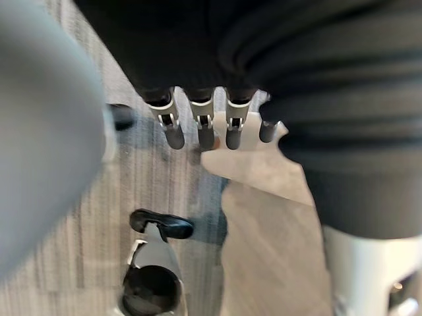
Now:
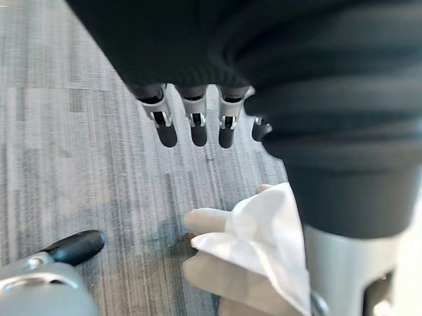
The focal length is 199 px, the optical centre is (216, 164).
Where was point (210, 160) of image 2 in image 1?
hidden
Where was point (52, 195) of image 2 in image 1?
[101, 67]
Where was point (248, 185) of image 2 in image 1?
hidden
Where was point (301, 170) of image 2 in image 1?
on the gripper
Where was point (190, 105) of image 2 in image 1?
on the gripper
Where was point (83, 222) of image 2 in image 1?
[125, 99]
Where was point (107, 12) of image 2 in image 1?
on the gripper
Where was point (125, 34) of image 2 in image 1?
on the gripper
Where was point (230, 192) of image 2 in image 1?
hidden
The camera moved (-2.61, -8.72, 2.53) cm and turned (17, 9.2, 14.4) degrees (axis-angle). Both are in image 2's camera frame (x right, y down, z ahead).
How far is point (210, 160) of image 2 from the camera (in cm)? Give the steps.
Same point in image 1: hidden, so can't triangulate
Estimated depth ~ 67.8 cm
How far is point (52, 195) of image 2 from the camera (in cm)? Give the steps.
Same point in image 1: (101, 67)
Lens distortion: small
Corrected for the turn = (101, 67) rotated by (-17, -9.2, -14.4) degrees = (50, 161)
Shift in y = 161 - 195 = -34 px
Pixels from centre = 161 - 164 = -3 px
Depth = (focal length * move down - pixels from centre * move ahead) / shift = (199 * (-8.72) - (-3) * 2.53) / (-34) = (-1735.28 - (-7.59)) / (-34) = -1727.69 / (-34) = 50.8 cm
